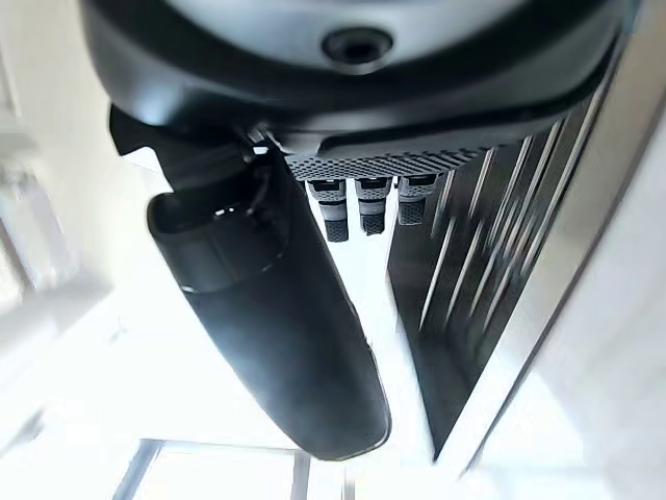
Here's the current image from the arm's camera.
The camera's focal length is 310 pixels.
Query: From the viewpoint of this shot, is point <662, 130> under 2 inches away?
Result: no
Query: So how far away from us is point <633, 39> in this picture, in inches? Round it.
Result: 4 inches
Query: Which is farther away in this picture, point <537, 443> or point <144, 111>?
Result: point <537, 443>
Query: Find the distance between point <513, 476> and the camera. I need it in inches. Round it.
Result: 6 inches
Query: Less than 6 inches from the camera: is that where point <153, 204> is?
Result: yes
